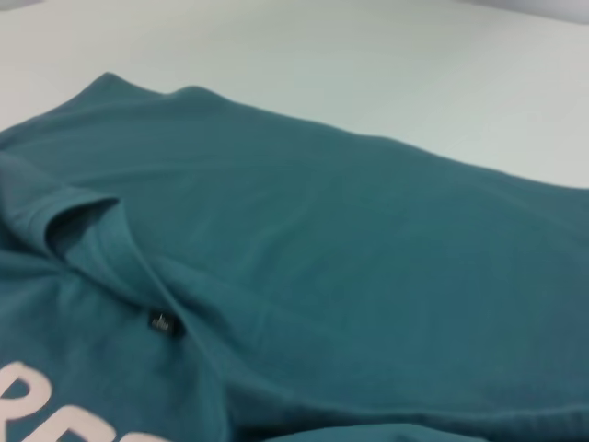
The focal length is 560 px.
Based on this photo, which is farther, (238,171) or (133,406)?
(238,171)

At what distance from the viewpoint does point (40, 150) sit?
49.2 cm

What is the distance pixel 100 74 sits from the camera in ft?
2.13

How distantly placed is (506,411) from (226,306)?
0.563 ft

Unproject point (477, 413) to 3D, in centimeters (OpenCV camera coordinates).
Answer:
(9.3, 10.0, 29.5)

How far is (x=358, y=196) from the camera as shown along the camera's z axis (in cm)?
45.8

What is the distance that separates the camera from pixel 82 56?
0.69m

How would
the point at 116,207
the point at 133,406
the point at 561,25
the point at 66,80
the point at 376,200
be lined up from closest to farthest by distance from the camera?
the point at 133,406 → the point at 116,207 → the point at 376,200 → the point at 66,80 → the point at 561,25

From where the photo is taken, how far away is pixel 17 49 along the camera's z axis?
0.70 metres

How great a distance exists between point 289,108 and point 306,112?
20mm

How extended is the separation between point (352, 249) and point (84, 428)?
20.9 centimetres

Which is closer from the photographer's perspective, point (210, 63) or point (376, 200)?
point (376, 200)

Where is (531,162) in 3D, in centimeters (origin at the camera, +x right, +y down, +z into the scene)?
(21.1, -5.5, 51.4)

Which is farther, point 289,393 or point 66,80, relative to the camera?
point 66,80

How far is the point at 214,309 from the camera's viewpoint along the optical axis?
350mm

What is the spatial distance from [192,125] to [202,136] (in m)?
0.03

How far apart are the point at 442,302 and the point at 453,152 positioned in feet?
0.68

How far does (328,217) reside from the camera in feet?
1.42

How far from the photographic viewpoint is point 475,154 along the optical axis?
524mm

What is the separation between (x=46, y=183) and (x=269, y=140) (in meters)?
0.20

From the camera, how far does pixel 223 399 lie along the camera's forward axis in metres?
0.29

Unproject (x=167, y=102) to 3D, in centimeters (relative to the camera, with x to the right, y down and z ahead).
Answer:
(-13.9, -12.6, 58.5)

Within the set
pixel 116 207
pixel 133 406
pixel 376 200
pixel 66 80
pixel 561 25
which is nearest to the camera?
pixel 133 406
